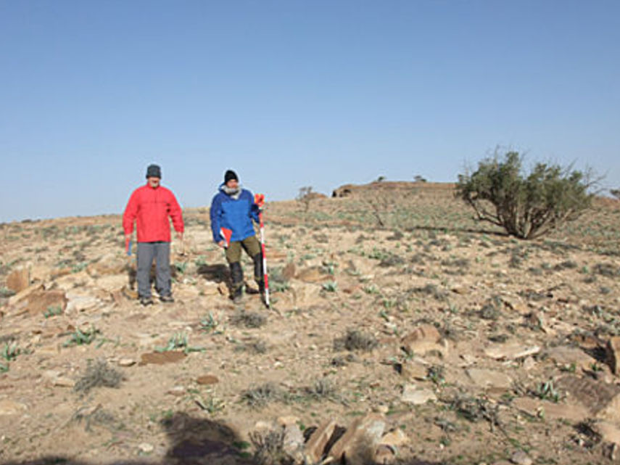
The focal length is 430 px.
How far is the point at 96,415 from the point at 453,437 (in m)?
3.08

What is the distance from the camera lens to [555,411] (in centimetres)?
415

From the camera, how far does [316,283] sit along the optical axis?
329 inches

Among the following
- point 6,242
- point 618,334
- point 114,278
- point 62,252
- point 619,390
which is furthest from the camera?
point 6,242

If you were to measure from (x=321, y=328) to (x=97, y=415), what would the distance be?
3372mm

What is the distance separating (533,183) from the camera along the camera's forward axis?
17970 mm

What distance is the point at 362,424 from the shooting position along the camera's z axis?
3.32 metres

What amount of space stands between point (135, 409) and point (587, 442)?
392 cm

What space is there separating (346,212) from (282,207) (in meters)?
8.40

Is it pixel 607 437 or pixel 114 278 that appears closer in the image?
pixel 607 437

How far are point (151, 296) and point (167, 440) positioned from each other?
4135mm

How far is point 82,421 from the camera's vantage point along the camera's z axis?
3696mm

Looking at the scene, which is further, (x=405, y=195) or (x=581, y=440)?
(x=405, y=195)

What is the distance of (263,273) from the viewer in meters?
7.76

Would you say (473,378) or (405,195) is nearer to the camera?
(473,378)

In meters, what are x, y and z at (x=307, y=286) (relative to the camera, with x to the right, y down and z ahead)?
(-0.06, 0.95, 7.65)

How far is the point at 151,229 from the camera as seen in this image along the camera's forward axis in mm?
7103

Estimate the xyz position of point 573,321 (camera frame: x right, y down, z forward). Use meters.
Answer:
(3.98, 1.35, 6.65)

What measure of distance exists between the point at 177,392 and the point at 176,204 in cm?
395

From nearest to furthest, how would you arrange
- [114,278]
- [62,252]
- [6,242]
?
1. [114,278]
2. [62,252]
3. [6,242]

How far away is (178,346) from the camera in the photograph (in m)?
5.58

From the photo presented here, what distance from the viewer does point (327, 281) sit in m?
8.45

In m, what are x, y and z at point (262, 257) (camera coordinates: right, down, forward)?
(-0.85, 0.44, 7.59)
